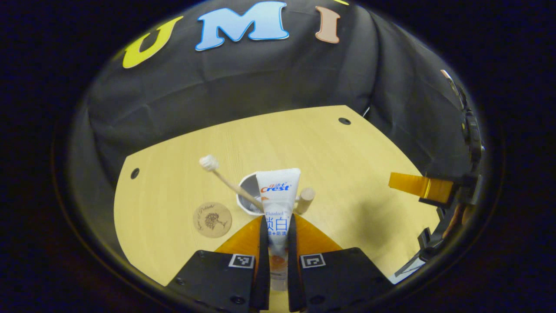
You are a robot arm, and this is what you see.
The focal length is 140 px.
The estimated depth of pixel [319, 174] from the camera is 33.4 centimeters.
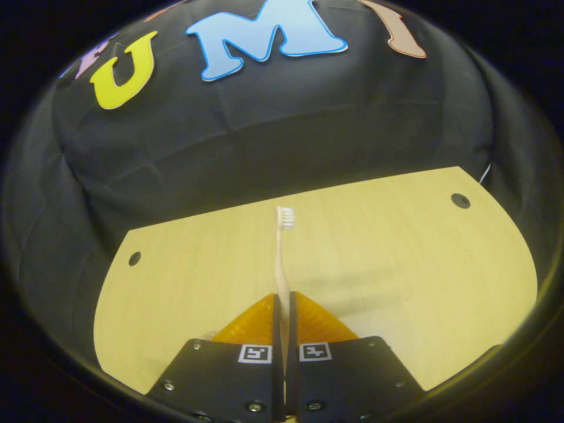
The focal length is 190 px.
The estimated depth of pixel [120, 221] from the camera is 58.5 centimeters.
